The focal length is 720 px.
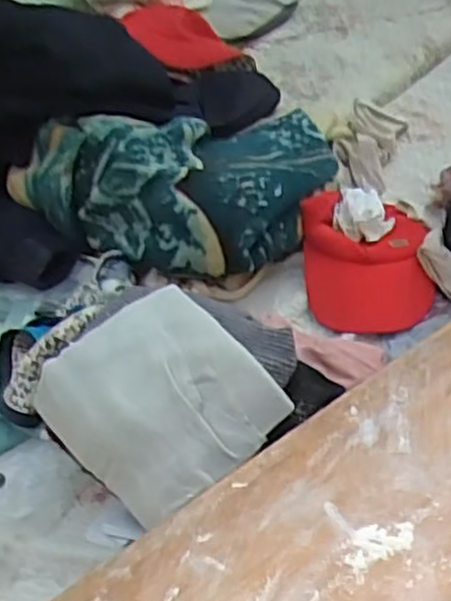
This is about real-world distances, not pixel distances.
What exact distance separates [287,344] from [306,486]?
260mm

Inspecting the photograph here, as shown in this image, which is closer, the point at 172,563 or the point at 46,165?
the point at 172,563

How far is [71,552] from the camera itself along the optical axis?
74.2 cm

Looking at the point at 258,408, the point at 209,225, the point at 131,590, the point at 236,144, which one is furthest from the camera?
the point at 236,144

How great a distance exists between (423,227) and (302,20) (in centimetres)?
57.2

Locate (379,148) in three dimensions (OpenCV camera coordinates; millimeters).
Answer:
(237, -225, 1137)

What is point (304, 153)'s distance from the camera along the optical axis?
1.07 metres

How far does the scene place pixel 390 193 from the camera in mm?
1093

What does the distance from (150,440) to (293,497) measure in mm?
260

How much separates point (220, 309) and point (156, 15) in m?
0.64

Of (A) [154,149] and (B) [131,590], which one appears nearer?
(B) [131,590]

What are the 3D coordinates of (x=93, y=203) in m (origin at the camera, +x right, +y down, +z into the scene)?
(-0.165, -0.116, 0.960)

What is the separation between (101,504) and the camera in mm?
804

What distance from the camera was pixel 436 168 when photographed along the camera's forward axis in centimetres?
112.9

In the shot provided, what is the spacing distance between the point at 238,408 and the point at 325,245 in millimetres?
357

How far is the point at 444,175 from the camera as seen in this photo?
3.632 feet

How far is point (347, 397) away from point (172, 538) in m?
0.16

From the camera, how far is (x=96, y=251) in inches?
38.97

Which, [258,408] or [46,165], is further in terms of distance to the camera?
[46,165]

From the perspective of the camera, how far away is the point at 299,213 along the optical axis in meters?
0.99

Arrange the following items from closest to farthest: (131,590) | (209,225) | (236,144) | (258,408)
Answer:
(131,590) → (258,408) → (209,225) → (236,144)

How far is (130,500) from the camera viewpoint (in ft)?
2.35

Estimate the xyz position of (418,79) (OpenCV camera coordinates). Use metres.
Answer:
(0.339, -0.377, 1.320)
